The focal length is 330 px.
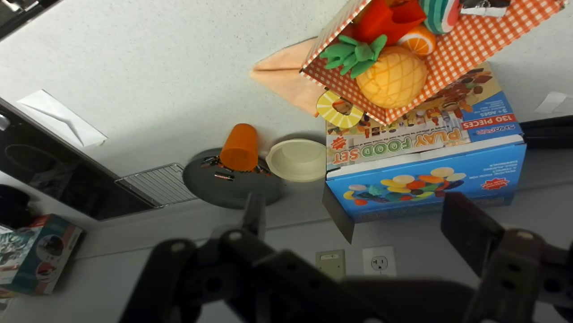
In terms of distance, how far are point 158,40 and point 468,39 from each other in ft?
1.601

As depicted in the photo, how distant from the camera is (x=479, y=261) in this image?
0.425ft

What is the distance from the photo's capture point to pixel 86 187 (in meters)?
0.996

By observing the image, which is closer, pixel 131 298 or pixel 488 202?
pixel 131 298

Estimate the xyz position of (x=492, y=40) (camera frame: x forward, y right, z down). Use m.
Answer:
(0.434, 0.270, -0.160)

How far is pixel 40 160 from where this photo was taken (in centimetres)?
88.8

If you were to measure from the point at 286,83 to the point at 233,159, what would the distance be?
206 mm

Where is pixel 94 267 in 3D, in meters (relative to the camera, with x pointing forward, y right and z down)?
(1.160, -0.682, 0.373)

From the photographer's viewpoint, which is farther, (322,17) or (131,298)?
(322,17)

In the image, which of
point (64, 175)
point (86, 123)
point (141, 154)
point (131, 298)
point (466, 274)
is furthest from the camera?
point (64, 175)

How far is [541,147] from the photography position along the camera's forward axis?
0.674 metres

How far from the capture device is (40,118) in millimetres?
750

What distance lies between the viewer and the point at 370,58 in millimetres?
463

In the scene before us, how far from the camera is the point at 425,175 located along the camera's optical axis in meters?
0.518

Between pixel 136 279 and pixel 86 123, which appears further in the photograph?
pixel 136 279

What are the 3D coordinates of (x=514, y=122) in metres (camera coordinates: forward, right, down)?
(0.469, 0.324, -0.056)

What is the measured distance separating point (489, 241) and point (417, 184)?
44.3 centimetres

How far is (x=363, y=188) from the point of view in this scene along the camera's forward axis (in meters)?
0.564

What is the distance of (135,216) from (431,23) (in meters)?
1.079

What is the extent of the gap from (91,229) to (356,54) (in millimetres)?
1240

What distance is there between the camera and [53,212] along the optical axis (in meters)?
1.165

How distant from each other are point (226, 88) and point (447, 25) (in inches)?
15.47

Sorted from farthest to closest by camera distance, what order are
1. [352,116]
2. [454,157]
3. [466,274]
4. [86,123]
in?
[86,123]
[466,274]
[352,116]
[454,157]
